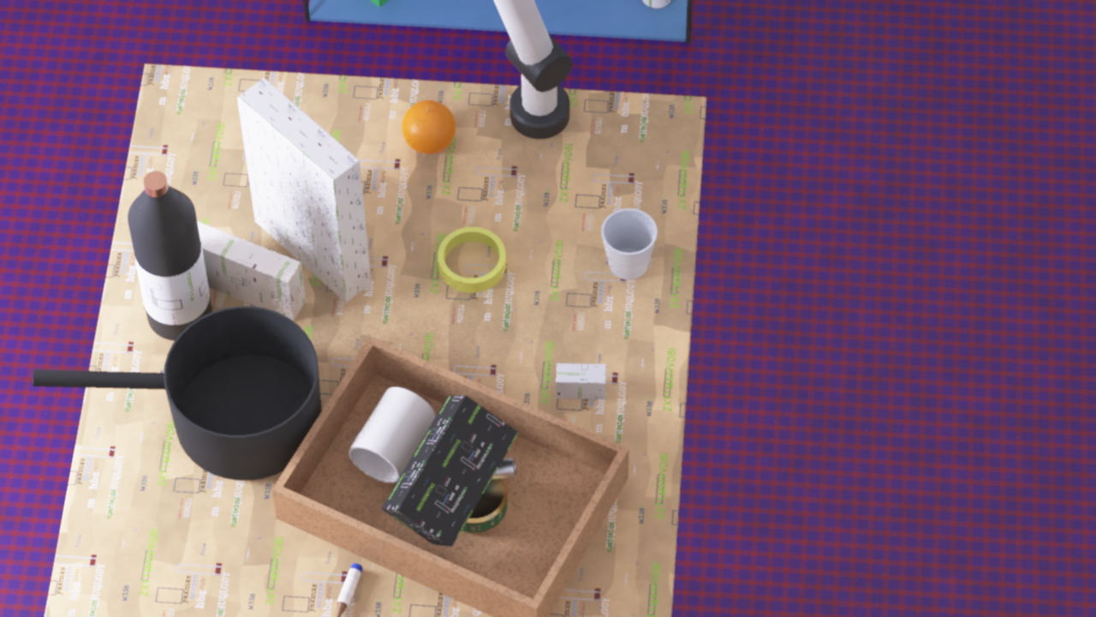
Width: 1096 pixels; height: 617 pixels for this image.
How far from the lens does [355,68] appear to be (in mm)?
5662

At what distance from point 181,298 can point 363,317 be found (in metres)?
0.26

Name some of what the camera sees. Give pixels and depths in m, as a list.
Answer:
- box [252, 272]: 4.451 m
- marker [348, 588]: 4.270 m

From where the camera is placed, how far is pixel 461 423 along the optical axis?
4.24 m

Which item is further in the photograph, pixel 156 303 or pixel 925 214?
pixel 925 214

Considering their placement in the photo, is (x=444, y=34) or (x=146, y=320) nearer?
(x=146, y=320)

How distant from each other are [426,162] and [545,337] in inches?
13.07

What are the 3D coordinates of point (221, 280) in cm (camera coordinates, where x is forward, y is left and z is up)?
(450.7, 43.9, 3.7)

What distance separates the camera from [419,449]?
426.6 centimetres

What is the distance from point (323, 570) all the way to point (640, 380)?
499 mm

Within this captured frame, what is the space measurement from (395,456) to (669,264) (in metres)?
0.51

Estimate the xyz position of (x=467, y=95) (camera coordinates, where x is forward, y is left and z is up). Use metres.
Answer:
(4.711, 0.114, 0.299)

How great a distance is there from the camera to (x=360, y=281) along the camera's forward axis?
4.52m

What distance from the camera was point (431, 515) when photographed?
4.22 metres

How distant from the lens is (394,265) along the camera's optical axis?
4.56m

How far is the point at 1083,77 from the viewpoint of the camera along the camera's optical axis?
563.8 cm

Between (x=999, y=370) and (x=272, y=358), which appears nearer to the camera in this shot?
(x=272, y=358)

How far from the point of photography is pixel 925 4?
5725 millimetres
